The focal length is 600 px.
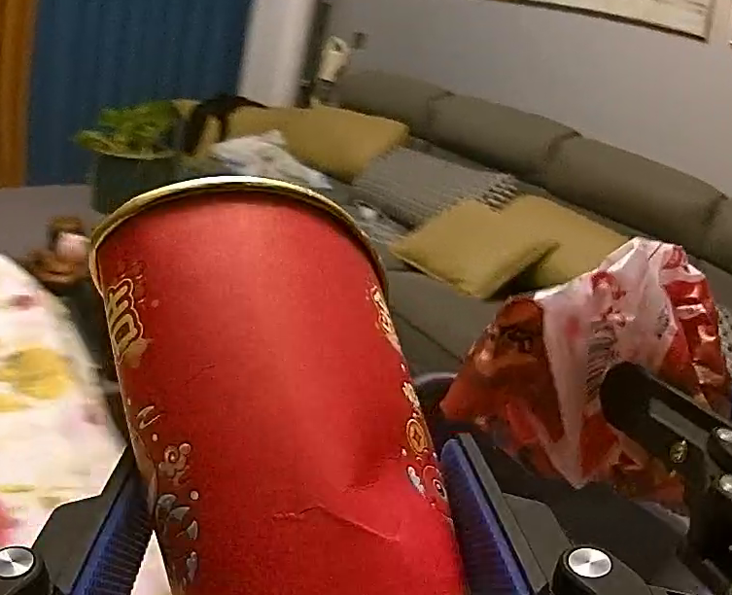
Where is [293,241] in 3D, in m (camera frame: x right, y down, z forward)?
(-0.013, -0.010, 0.102)

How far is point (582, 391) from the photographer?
14.4 centimetres

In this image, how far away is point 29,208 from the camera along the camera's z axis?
5.079 feet

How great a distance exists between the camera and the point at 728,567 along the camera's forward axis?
0.288 feet

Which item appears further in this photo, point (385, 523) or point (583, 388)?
point (583, 388)

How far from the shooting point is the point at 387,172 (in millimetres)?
2329

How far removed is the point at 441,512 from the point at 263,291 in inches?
1.83

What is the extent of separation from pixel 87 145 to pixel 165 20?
2.033 m

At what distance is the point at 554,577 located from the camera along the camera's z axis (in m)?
0.071

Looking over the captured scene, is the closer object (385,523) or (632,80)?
(385,523)

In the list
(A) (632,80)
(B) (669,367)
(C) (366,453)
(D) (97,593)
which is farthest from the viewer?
(A) (632,80)

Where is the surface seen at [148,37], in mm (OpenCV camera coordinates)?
(-1151, -1424, 2844)

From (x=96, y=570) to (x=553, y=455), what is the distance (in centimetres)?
11.8

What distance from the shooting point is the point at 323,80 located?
10.625ft

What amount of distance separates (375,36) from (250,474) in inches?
126.43

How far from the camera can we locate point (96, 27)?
8.677ft

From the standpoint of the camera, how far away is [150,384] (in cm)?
9.0

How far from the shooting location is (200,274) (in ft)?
0.306

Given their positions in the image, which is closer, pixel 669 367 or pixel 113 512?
pixel 113 512

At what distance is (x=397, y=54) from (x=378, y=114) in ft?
1.362

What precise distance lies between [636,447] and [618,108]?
220.6 centimetres

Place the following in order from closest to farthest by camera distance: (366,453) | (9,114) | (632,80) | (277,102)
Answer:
(366,453) → (632,80) → (9,114) → (277,102)

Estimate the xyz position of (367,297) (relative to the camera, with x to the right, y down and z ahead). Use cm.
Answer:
(0.0, 0.0, 10.8)
